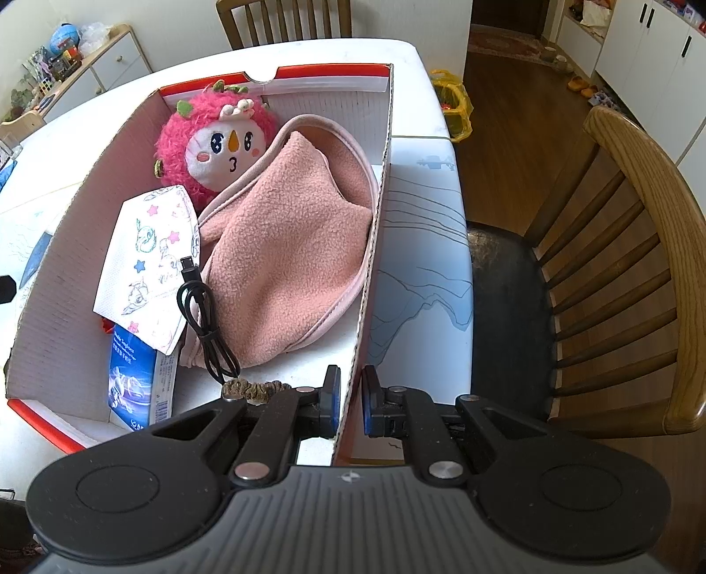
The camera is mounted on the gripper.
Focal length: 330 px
<question>Is the pink fleece garment at (292,236) under 180 mm wide?
[A] Yes
[B] No</question>
<answer>[A] Yes</answer>
<question>The yellow bag at (457,106) doesn't move. Which way, right or left, does the pink fleece garment at (292,236) need to travel in the image to reach it?
[A] left
[B] right</question>
<answer>[B] right</answer>
<question>Would a robot that picked up the pink fleece garment at (292,236) and carried it to the yellow bag at (457,106) need to move it farther from the camera or closer to the camera?
[A] farther
[B] closer</question>
<answer>[A] farther</answer>
<question>With the pink fleece garment at (292,236) as the fixed target, is the yellow bag at (457,106) moved down or up in the image?
[A] up
[B] down</question>
<answer>[B] down</answer>
